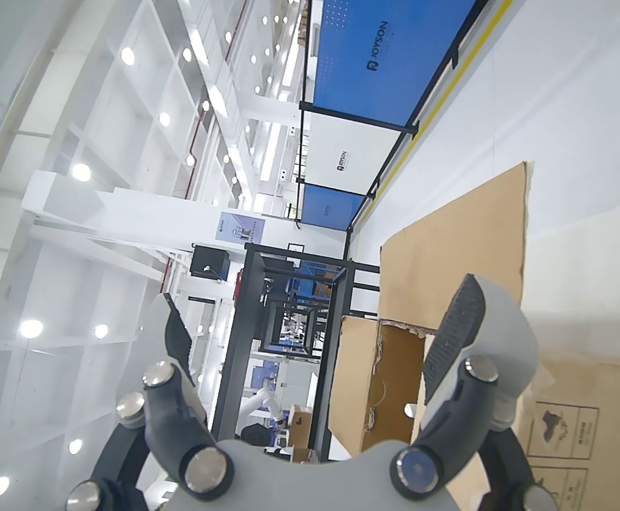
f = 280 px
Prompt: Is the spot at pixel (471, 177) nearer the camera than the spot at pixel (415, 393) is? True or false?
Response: False

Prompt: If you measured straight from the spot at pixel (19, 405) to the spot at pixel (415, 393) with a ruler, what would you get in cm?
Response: Around 532.8 centimetres

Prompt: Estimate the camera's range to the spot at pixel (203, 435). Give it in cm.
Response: Around 6.7 centimetres

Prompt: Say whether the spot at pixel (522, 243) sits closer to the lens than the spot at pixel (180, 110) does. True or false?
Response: True

